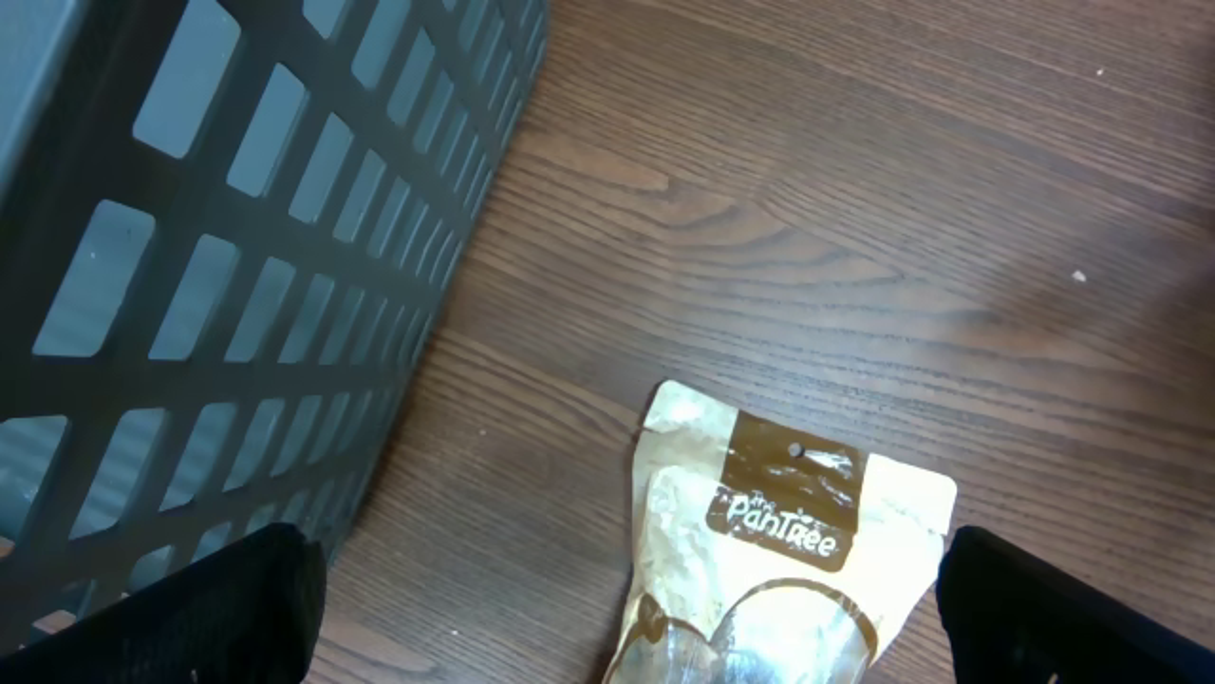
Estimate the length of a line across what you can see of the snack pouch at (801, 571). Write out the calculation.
True span ≈ 14.5 cm
Edges: (633, 531), (918, 599)
Span in pixels = sqrt((918 - 633)^2 + (599 - 531)^2) = 293 px
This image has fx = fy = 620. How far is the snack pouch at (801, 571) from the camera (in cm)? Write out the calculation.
Distance from the camera = focal length * true span / span in pixels = 620 * 14.5 / 293 = 30.7 cm
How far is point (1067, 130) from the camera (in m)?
0.330
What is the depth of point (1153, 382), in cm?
31.7
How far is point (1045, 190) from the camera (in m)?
0.328
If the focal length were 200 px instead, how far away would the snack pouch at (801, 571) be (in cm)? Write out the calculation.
Distance from the camera = focal length * true span / span in pixels = 200 * 14.5 / 293 = 9.9 cm
